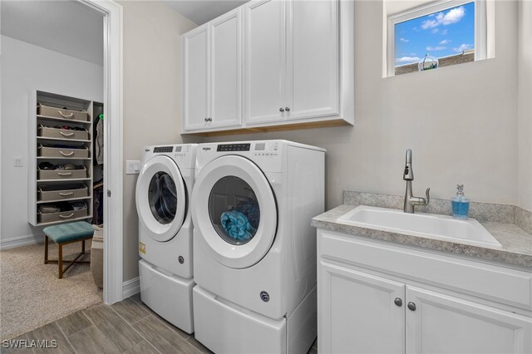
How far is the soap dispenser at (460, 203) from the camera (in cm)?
130.7
